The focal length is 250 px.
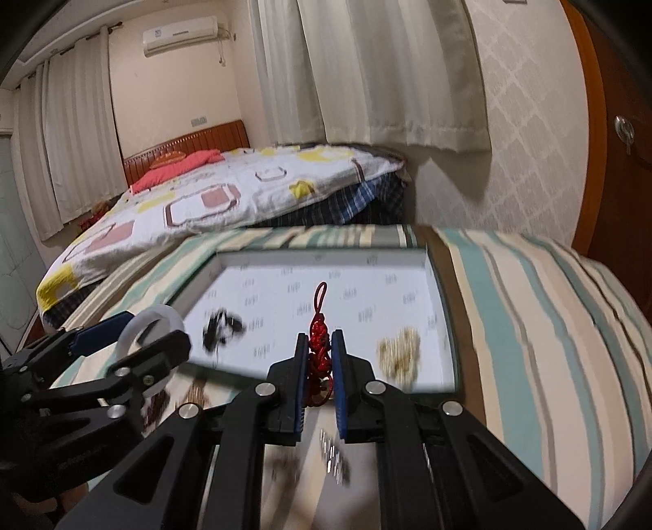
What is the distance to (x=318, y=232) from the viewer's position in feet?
1.523

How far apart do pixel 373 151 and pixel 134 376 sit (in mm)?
1129

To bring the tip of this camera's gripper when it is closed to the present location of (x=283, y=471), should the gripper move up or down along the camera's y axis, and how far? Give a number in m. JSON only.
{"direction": "down", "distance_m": 0.107}

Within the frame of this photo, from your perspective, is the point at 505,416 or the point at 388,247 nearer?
the point at 505,416

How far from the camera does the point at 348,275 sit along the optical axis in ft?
1.112

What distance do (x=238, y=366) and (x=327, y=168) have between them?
791mm

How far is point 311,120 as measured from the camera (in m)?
1.173

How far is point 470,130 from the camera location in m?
0.551

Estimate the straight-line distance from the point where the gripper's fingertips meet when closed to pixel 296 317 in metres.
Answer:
0.159

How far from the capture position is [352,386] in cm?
8.1

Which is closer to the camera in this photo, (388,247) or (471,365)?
(471,365)

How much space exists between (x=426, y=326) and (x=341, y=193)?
2.327ft

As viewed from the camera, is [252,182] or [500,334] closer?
[500,334]

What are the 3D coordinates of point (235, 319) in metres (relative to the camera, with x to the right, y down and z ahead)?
(-0.097, 0.046, 0.279)

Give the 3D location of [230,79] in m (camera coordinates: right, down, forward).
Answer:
(-0.980, -2.223, 1.993)

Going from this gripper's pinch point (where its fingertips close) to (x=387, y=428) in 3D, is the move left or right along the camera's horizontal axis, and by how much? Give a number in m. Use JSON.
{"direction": "right", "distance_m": 0.018}

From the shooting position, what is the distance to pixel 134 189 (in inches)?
66.02

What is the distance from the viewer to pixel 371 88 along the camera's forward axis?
0.716m

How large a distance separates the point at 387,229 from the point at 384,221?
2.079ft

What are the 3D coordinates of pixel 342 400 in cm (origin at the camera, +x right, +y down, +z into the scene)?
(0.8, 3.9, 7.5)

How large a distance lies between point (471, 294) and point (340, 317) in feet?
0.548

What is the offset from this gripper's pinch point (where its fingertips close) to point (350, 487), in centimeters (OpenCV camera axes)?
(2.2, 11.1, 0.2)

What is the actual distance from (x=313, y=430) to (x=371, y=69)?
1.044 meters

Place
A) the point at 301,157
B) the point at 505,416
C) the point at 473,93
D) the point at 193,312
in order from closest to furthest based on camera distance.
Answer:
the point at 505,416 → the point at 193,312 → the point at 473,93 → the point at 301,157

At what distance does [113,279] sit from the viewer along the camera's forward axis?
1.529 ft

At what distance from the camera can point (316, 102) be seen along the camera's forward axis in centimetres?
111.0

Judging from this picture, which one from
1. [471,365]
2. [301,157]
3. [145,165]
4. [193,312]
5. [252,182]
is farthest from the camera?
[145,165]
